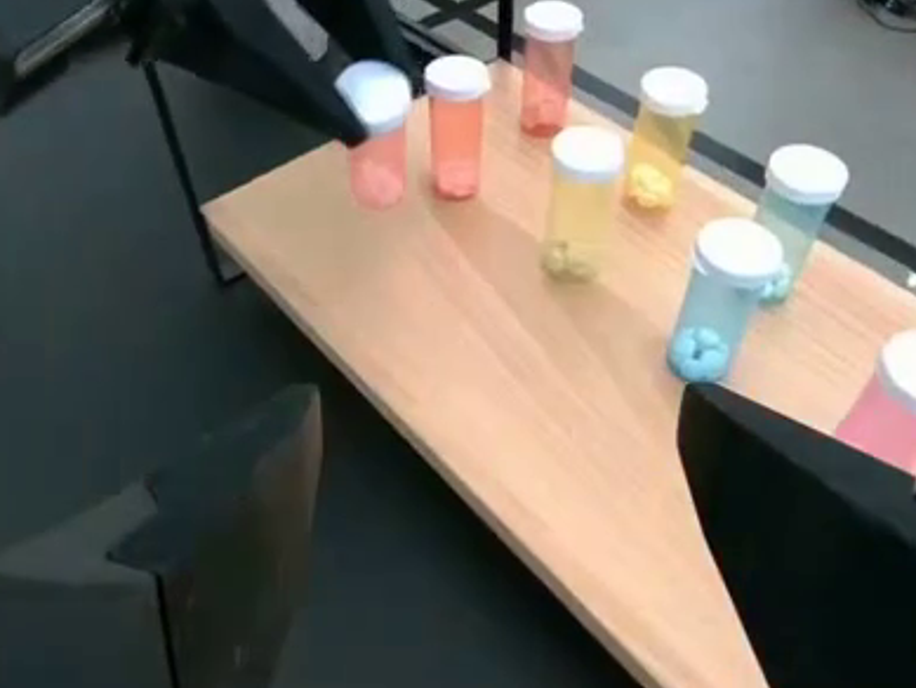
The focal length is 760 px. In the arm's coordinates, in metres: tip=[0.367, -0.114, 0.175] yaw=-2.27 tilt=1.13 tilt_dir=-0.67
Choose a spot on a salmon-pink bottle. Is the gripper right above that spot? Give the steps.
Salmon-pink bottle: at (373, 151)
Spot straight below the gripper: below the picture
Gap right in the picture ≈ -0.035 m
Gap up in the picture ≈ 0.167 m
Picture right, in the arm's axes = (cos(yaw), sin(yaw)) = (cos(-2.27), sin(-2.27)) = (-0.644, -0.765)
Picture up, in the arm's axes = (-sin(yaw), cos(yaw)) = (0.765, -0.644)
Move = gap right × picture right + gap up × picture up = -0.035 × (-0.644, -0.765) + 0.167 × (0.765, -0.644) = (0.150, -0.081) m
New position = tip + move = (0.367, -0.114) + (0.150, -0.081) = (0.517, -0.195) m
Distance to move = √(0.150² + (-0.081)²) = 0.170 m
Lined up (within 0.02 m)? 0.170 ≥ 0.02, so no
